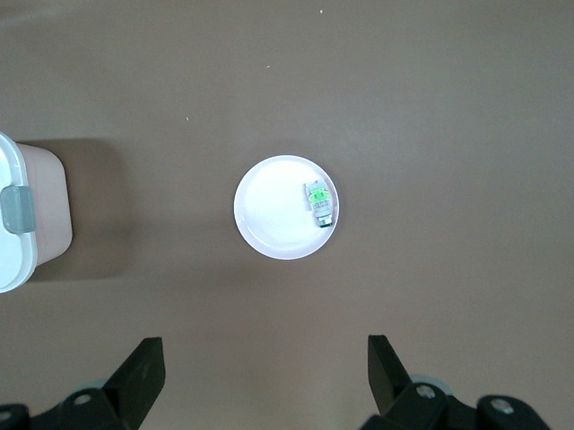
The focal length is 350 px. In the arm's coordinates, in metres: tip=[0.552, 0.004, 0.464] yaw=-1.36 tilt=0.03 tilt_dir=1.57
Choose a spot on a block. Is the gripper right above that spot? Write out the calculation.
Block: at (318, 201)
Where the gripper would land: (288, 221)
Gap right in the image ≈ 0.052 m
Gap up in the image ≈ 0.038 m
Image right, in the arm's axes = (cos(yaw), sin(yaw)) = (cos(-1.36), sin(-1.36)) = (0.209, -0.978)
Image up, in the arm's axes = (-sin(yaw), cos(yaw)) = (0.978, 0.209)
Move = gap right · image right + gap up · image up = 0.052 · (0.209, -0.978) + 0.038 · (0.978, 0.209) = (0.048, -0.043) m
Target = tip + move = (0.552, 0.004) + (0.048, -0.043) = (0.600, -0.039) m
Distance to move = √(0.048² + (-0.043)²) = 0.064 m
Lined up (within 0.02 m)? 0.064 ≥ 0.02, so no
